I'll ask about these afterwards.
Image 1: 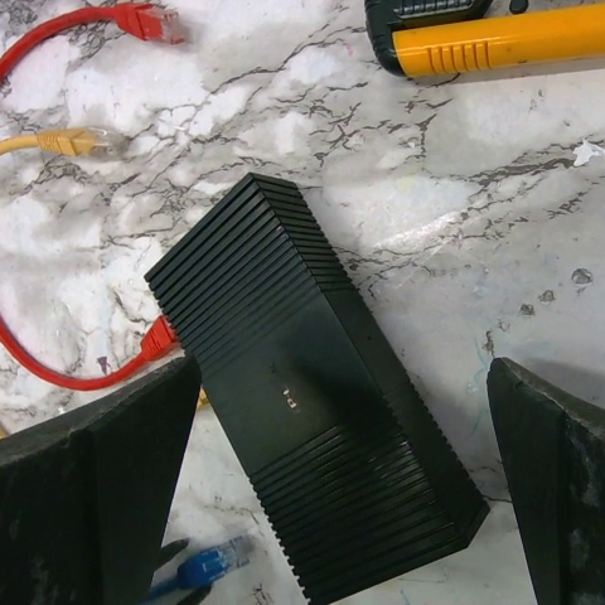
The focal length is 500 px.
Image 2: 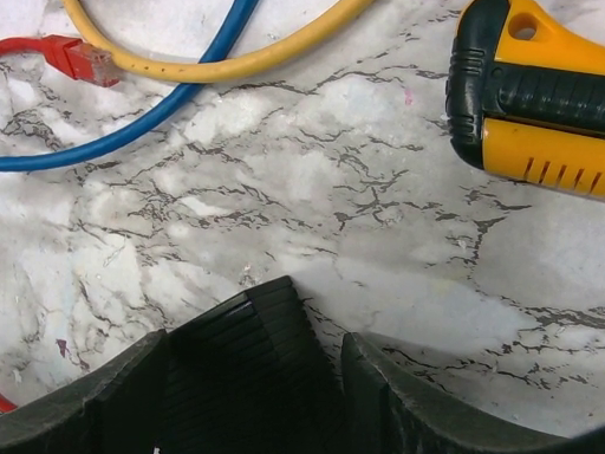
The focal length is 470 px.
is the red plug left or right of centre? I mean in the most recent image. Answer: left
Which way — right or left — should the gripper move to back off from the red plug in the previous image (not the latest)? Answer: right
